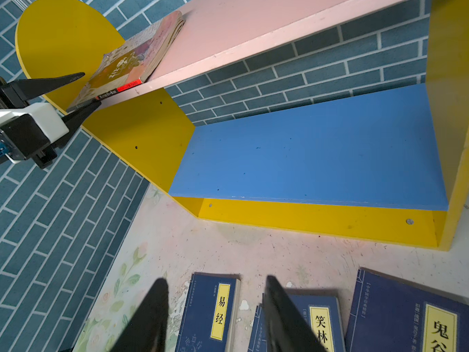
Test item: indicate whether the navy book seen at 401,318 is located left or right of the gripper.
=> Right
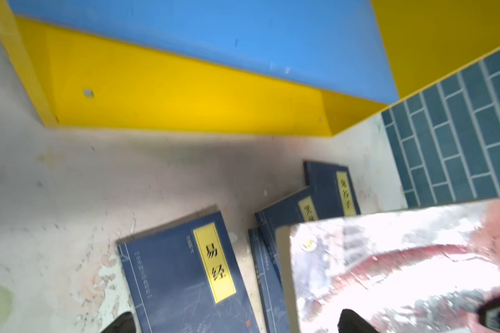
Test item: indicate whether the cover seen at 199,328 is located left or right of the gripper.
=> Left
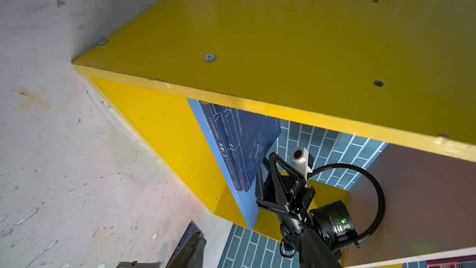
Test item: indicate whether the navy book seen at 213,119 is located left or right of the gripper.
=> Left
